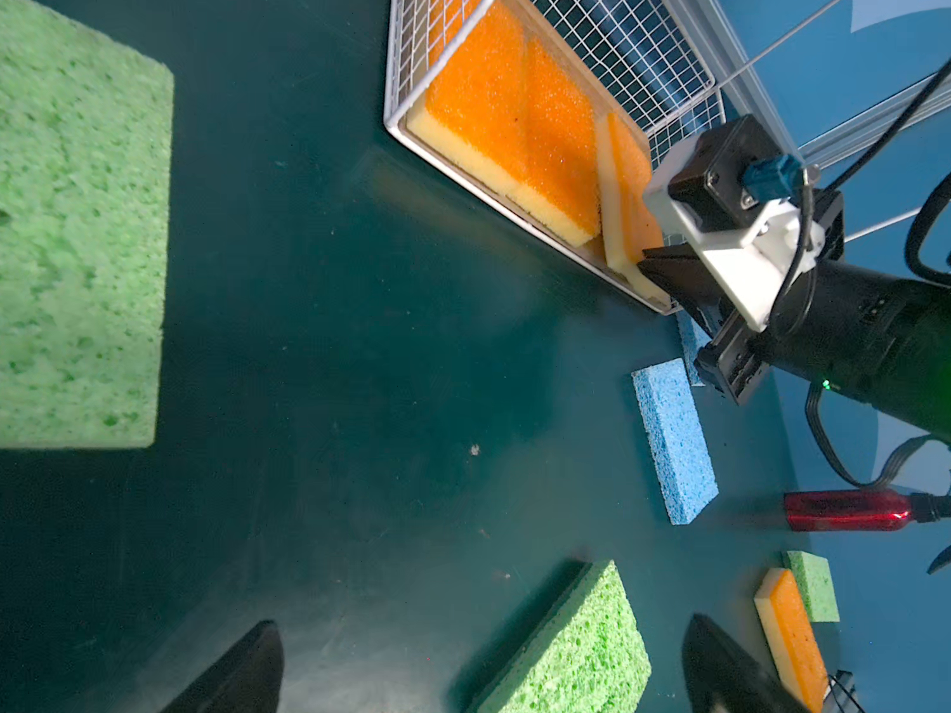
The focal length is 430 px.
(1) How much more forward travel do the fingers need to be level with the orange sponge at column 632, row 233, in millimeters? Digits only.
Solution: 248
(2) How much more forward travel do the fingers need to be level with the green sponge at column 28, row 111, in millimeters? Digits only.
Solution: 71
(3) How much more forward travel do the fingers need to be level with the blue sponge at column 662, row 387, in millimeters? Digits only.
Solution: 245
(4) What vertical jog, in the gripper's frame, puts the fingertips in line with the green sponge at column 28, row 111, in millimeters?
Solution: 98 up
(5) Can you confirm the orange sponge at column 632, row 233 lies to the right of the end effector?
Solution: yes
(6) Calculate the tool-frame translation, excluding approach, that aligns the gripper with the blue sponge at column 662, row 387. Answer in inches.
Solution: 5.8 right, 2.6 down
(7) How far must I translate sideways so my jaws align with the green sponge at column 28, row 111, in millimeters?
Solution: 117 left
